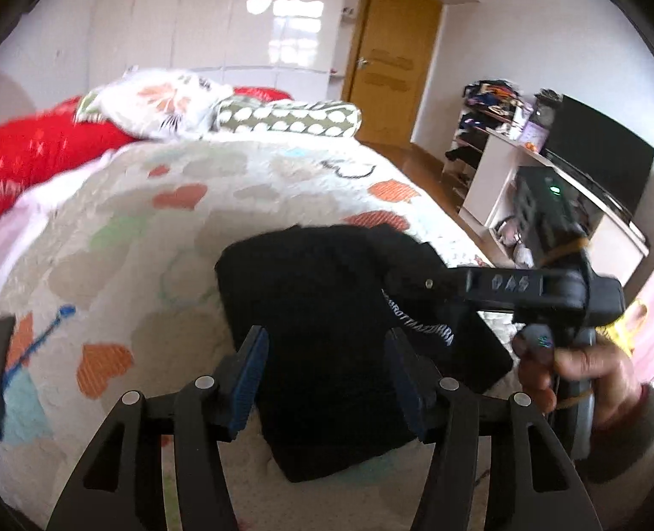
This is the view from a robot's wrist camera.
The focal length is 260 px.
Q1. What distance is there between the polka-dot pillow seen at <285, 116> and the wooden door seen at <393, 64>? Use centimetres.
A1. Just about 258.2 cm.

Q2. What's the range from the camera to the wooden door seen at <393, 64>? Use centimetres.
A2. That's 223.8 cm.

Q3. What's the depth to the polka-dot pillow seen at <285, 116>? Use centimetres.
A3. 63.5 cm from the camera.

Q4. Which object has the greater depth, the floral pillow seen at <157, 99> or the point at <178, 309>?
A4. Probably the floral pillow seen at <157, 99>.

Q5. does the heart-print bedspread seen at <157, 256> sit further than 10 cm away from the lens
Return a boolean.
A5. True

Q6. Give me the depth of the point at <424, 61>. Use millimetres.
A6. Around 2258 mm.

